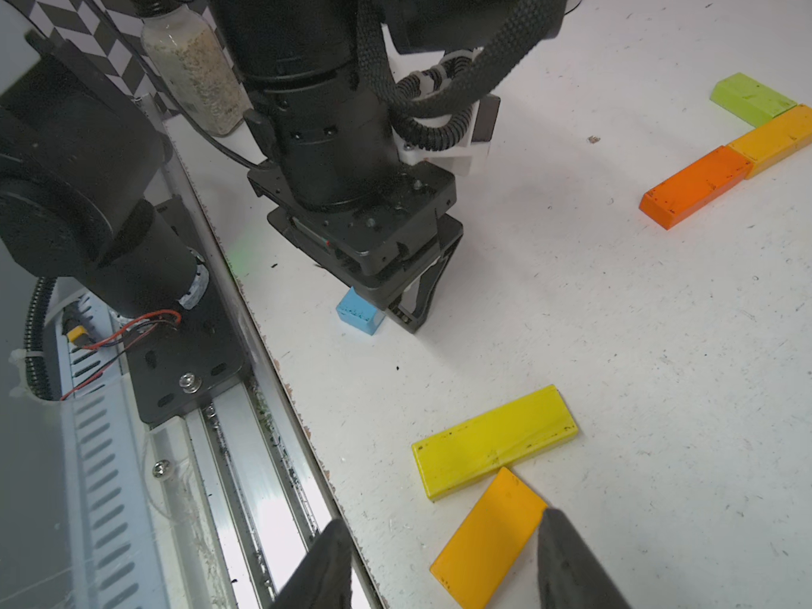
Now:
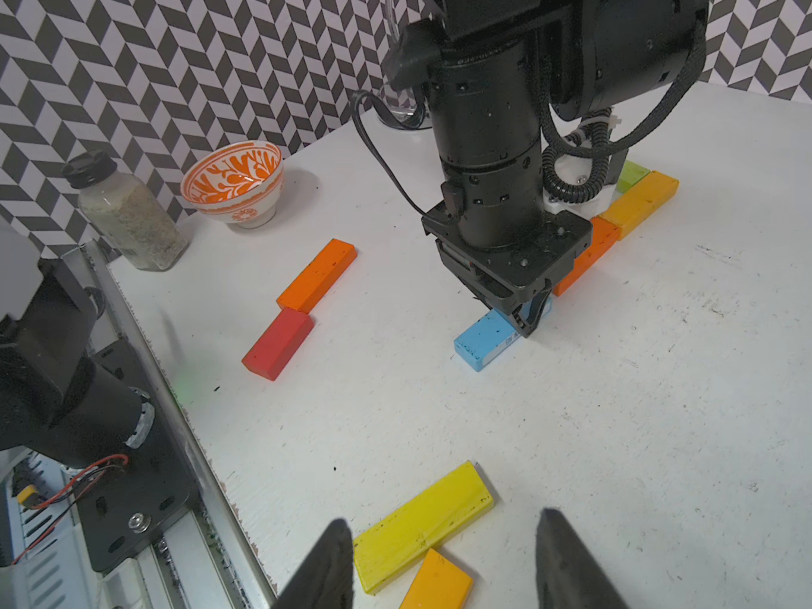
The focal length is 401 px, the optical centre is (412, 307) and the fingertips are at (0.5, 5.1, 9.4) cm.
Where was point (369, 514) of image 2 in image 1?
[433, 421]
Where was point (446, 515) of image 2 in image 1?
[523, 436]
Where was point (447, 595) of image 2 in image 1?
[518, 517]
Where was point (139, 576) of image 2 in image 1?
[186, 436]
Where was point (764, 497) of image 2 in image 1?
out of view
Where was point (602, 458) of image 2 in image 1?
[705, 411]
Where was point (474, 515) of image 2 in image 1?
[553, 443]
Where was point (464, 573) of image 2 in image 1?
[539, 499]
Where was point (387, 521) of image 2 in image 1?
[456, 430]
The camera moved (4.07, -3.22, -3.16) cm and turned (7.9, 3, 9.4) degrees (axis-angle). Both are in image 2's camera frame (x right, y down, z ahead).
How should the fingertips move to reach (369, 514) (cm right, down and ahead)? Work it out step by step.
Same point in image 1: (433, 421)
Lens distortion: small
With the camera's turn undone = (433, 421) rotated by (-7.9, -3, -9.4) degrees = (436, 479)
Shift in x = 436 - 369 = 67 px
Pixels from centre = 436 - 412 = 24 px
Depth = (focal length × move right - pixels from centre × move ahead) / shift = (401 × 4.07 - 24 × (-3.16)) / 67 = (1632.07 - (-75.84)) / 67 = 1707.91 / 67 = 25.5 cm
Right of the camera ≈ -2.7 cm
Down from the camera ≈ 12.3 cm
From the fingertips = (right, down, depth) - fingertips = (-2.7, 12.3, 25.5) - (0.5, 5.1, 9.4) = (-3.2, 7.2, 16.1) cm
Would closing now pinch that exact spot? no
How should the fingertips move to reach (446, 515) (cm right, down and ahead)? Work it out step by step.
Same point in image 1: (523, 436)
Lens distortion: small
With the camera's turn undone = (523, 436) rotated by (-7.9, -3, -9.4) degrees = (531, 478)
Shift in x = 531 - 446 = 85 px
Pixels from centre = 531 - 412 = 119 px
Depth = (focal length × move right - pixels from centre × move ahead) / shift = (401 × 4.07 - 119 × (-3.16)) / 85 = (1632.07 - (-376.04)) / 85 = 2008.11 / 85 = 23.6 cm
Right of the camera ≈ 2.0 cm
Down from the camera ≈ 11.4 cm
From the fingertips = (right, down, depth) - fingertips = (2.0, 11.4, 23.6) - (0.5, 5.1, 9.4) = (1.5, 6.3, 14.2) cm
Would closing now pinch that exact spot? no
